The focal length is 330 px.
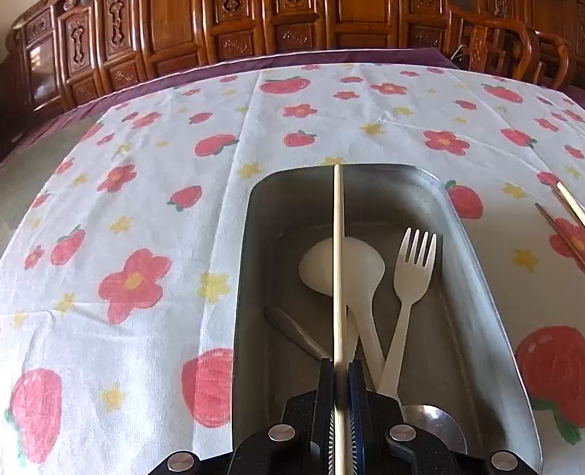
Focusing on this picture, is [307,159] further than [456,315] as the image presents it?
Yes

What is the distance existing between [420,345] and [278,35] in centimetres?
121.0

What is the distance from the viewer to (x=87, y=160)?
0.422 m

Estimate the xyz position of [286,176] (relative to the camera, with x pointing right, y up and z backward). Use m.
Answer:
(-0.005, 0.041, -0.214)

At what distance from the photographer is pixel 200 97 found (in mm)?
502

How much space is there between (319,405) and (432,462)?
0.119 ft

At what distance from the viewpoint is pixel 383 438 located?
2.64 inches

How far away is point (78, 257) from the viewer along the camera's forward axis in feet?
0.890

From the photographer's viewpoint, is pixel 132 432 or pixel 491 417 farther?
pixel 132 432

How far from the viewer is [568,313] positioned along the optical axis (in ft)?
0.558

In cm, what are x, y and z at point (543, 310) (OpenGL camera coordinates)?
(17.6, -4.6, -17.6)

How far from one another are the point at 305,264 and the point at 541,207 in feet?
0.765

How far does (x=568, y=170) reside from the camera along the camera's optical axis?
29.1cm

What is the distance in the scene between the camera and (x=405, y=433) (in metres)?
0.065

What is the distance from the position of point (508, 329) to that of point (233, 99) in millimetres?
465

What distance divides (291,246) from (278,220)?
0.021 metres

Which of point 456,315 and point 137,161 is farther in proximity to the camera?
point 137,161

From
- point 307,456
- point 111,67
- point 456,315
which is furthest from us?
point 111,67

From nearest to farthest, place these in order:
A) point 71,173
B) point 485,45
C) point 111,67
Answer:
1. point 71,173
2. point 485,45
3. point 111,67

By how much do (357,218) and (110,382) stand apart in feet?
0.698

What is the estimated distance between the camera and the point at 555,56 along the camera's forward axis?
1.853 feet

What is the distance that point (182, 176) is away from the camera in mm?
331

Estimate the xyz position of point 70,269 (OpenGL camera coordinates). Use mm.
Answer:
(-216, -21, -261)
